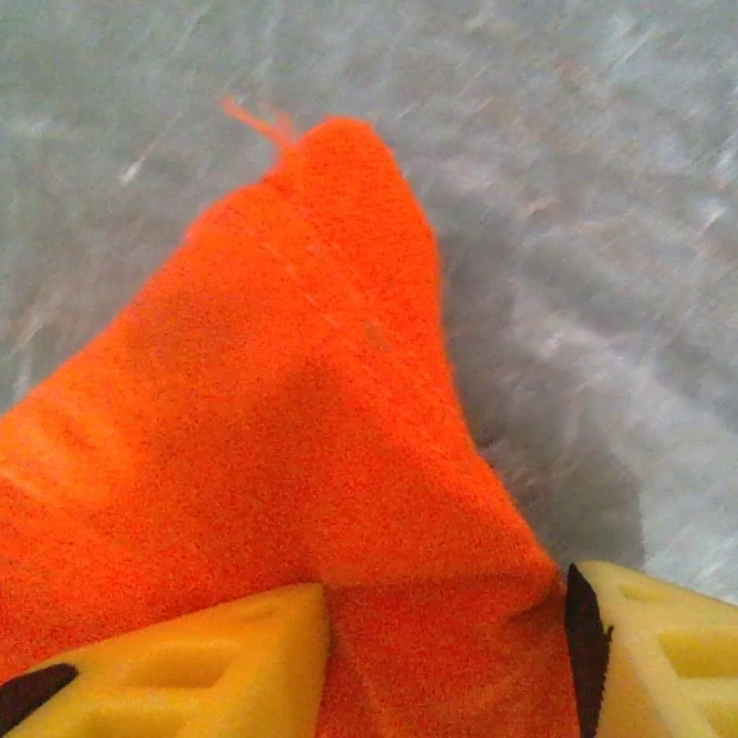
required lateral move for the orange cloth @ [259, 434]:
Left.
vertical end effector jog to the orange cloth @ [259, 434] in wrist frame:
Up: 1.0 inches.
